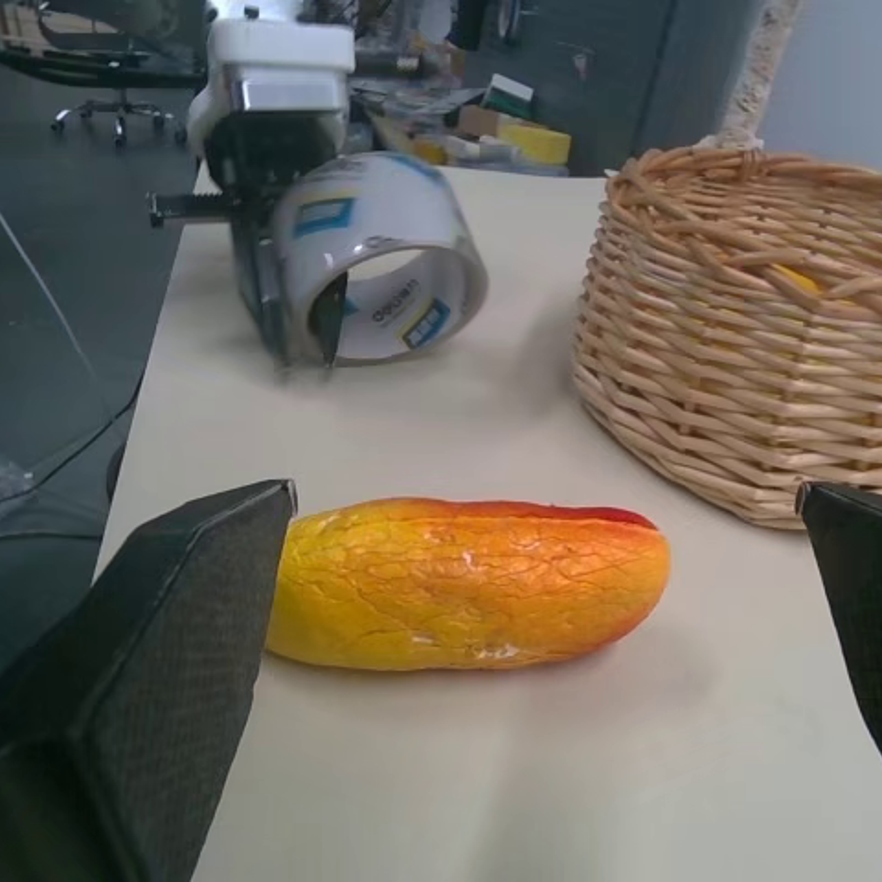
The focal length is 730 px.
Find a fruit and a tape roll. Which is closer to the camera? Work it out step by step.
Fruit: pixel (388, 583), depth ≈ 17.9 cm
Tape roll: pixel (375, 219), depth ≈ 28.5 cm
Compare the depths: 17.9 < 28.5
Answer: fruit
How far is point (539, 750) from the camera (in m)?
0.184
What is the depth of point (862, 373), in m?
0.238
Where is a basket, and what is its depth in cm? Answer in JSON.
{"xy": [796, 320], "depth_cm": 24.1}
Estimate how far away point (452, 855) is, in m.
0.159
